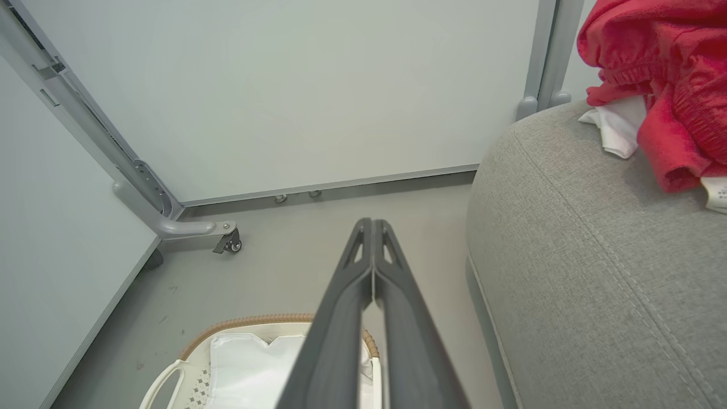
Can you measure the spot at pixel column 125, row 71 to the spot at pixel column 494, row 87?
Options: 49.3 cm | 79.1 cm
79.1 cm
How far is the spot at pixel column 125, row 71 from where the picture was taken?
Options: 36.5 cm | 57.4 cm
57.4 cm
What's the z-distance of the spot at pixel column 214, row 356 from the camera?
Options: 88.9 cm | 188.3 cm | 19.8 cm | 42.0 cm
42.0 cm
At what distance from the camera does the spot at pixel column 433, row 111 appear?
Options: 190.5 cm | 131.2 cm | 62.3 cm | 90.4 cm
62.3 cm
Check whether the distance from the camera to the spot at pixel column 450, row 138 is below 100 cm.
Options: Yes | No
Yes
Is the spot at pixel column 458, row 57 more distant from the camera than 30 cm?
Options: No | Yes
Yes
